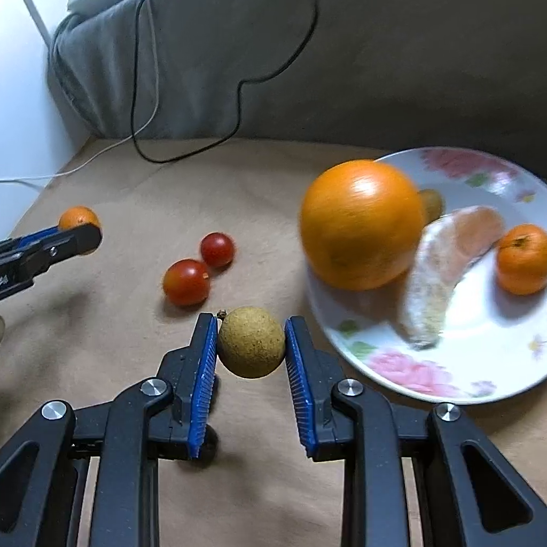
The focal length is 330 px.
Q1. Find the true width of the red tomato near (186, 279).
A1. 1.2 inches

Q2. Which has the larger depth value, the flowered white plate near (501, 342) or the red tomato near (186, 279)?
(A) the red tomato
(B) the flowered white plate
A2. A

